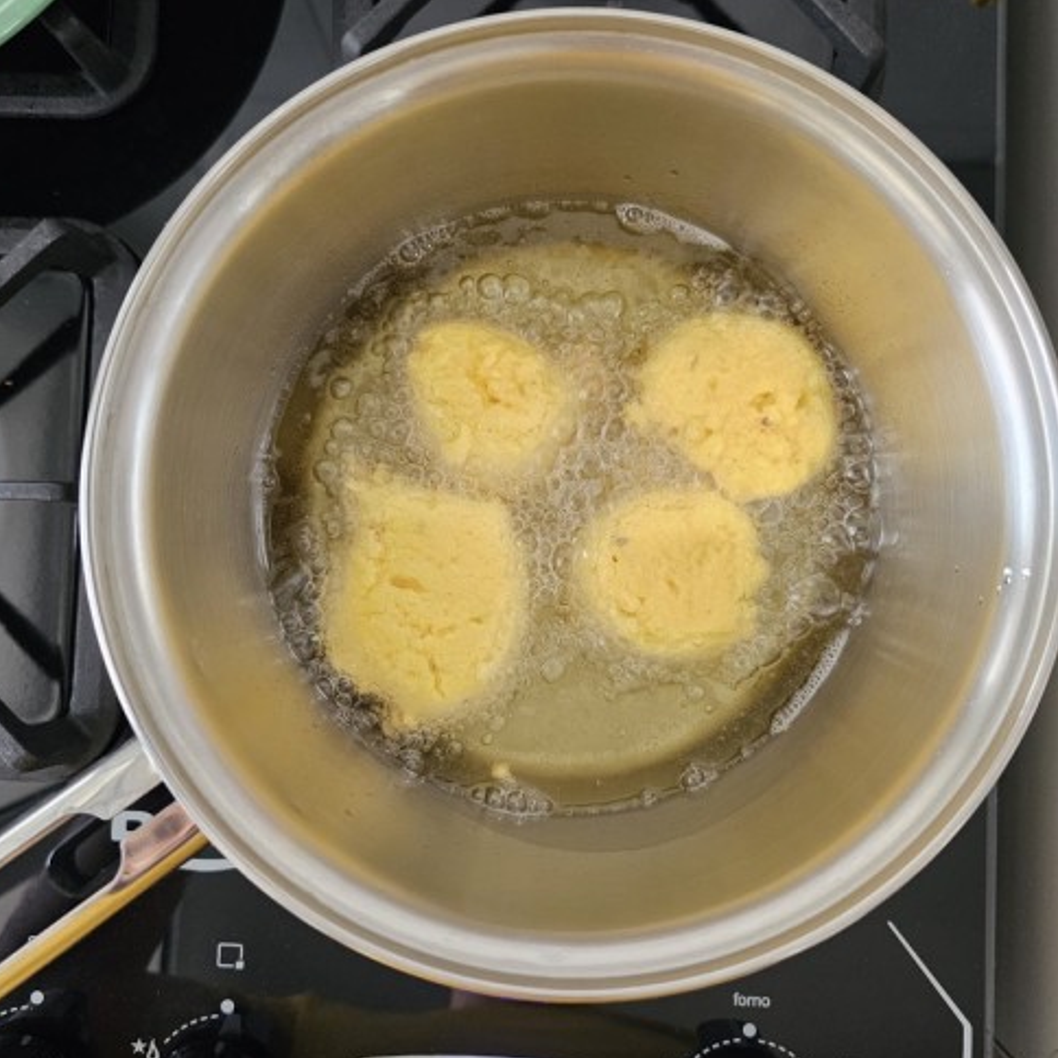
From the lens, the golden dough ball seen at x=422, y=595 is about 474 millimeters away.
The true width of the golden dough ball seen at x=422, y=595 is 65 millimeters.
